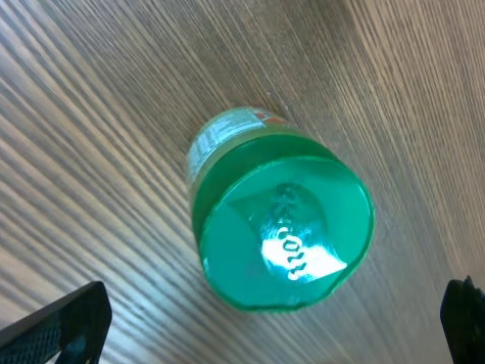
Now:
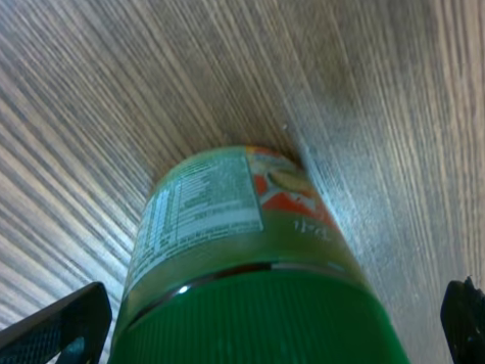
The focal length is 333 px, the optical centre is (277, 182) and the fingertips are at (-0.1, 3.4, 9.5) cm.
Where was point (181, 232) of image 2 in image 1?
[221, 138]
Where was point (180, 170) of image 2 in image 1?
[208, 124]
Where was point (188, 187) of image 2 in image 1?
[217, 126]
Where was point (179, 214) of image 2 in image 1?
[216, 135]
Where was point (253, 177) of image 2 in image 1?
[255, 114]
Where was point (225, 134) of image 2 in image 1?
[232, 103]
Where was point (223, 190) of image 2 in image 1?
[239, 120]
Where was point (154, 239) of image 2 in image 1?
[205, 149]
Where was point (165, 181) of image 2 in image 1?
[200, 133]
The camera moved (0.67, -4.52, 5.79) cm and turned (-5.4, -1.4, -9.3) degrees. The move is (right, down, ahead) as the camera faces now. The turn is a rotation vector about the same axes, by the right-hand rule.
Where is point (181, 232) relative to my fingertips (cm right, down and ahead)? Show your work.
Same point in image 1: (221, 138)
Lens distortion: small
Without the rotation = (221, 138) rotated by (5.4, 1.4, 9.3) degrees = (239, 98)
Shift in y = 98 − 232 = -134 px
Pixels from centre = 98 − 182 = -84 px
Depth = (focal length × move down − pixels from centre × move ahead) / shift = (333 × (-4.52) − (-84) × 5.79) / (-134) = (-1505.16 − (-486.36)) / (-134) = -1018.8 / (-134) = 7.6 cm
Right of the camera = (x − centre x) × depth / focal length = (181 − 277) × 7.6 / 333 = -2.2 cm
Down from the camera = (y − centre y) × depth / focal length = (232 − 182) × 7.6 / 333 = 1.1 cm
From the fingertips = (right, down, depth) − fingertips = (-2.2, 1.1, 7.6) − (-0.1, 3.4, 9.5) = (-2.1, -2.3, -1.9) cm
Would closing now pinch that exact spot? no
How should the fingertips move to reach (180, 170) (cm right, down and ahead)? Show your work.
Same point in image 1: (208, 124)
Lens distortion: small
Without the rotation = (208, 124) rotated by (5.4, 1.4, 9.3) degrees = (228, 81)
Shift in y = 81 − 170 = -89 px
Pixels from centre = 81 − 182 = -101 px
Depth = (focal length × move down − pixels from centre × move ahead) / shift = (333 × (-4.52) − (-101) × 5.79) / (-89) = (-1505.16 − (-584.79)) / (-89) = -920.37 / (-89) = 10.3 cm
Right of the camera = (x − centre x) × depth / focal length = (180 − 277) × 10.3 / 333 = -3.0 cm
Down from the camera = (y − centre y) × depth / focal length = (170 − 182) × 10.3 / 333 = -0.4 cm
From the fingertips = (right, down, depth) − fingertips = (-3.0, -0.4, 10.3) − (-0.1, 3.4, 9.5) = (-2.9, -3.8, 0.8) cm
Would closing now pinch that exact spot? no
